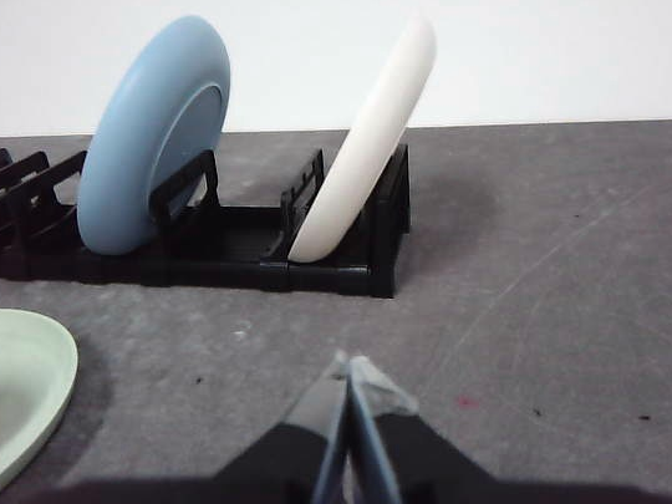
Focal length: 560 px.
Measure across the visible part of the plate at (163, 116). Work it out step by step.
Real size: about 17.6 cm
Edge pixels: (82, 237), (219, 39)
Apparent size = sqrt((219 - 82)^2 + (237 - 39)^2) = 241 px
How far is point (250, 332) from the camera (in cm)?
38.0
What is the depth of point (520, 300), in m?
0.387
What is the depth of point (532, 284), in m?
0.403
